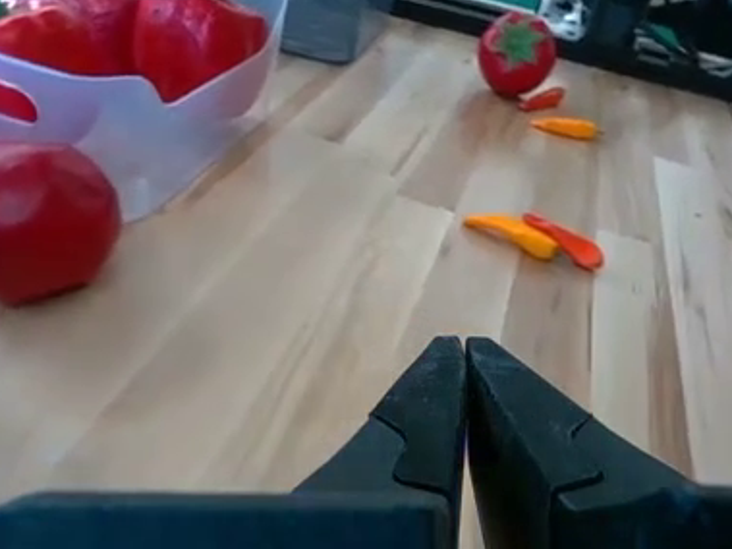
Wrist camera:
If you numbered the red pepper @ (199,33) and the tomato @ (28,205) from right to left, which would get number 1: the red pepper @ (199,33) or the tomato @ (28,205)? the red pepper
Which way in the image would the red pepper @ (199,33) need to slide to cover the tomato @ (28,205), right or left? left
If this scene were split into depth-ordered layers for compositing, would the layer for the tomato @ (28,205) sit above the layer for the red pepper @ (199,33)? yes
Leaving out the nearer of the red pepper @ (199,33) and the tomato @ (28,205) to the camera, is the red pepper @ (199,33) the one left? yes
